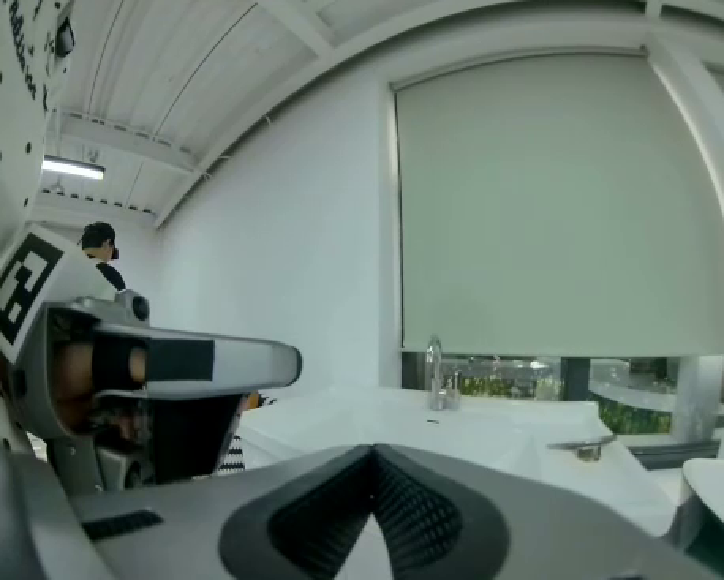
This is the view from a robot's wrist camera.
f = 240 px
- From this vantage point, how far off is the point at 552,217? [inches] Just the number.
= 30.7
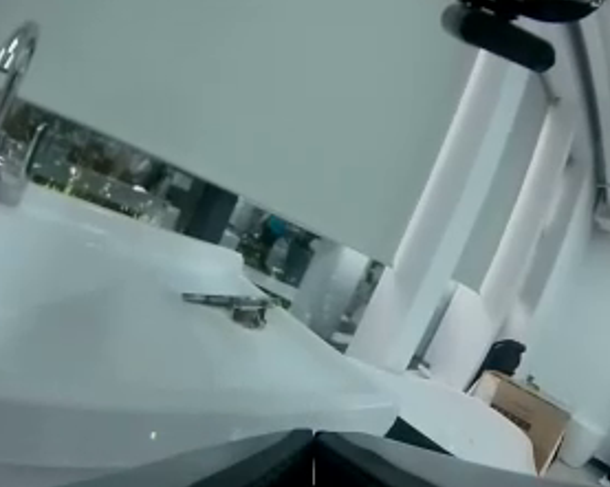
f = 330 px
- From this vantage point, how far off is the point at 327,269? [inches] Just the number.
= 65.4
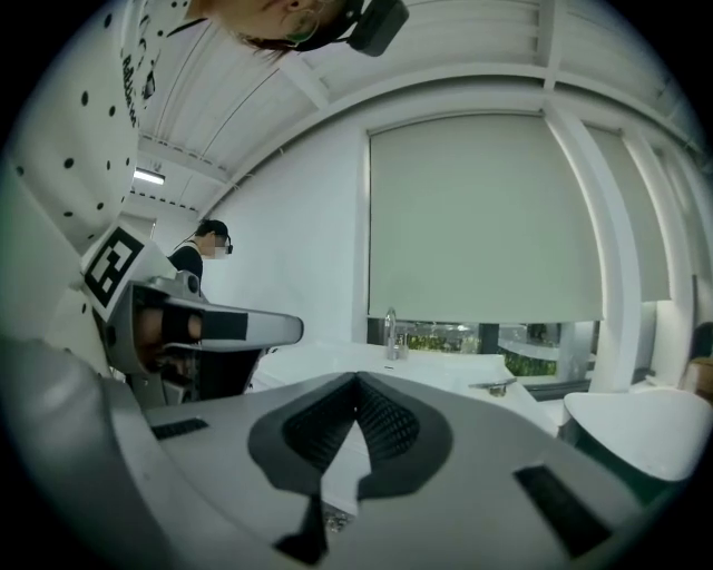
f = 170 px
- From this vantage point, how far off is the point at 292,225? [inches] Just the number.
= 47.6
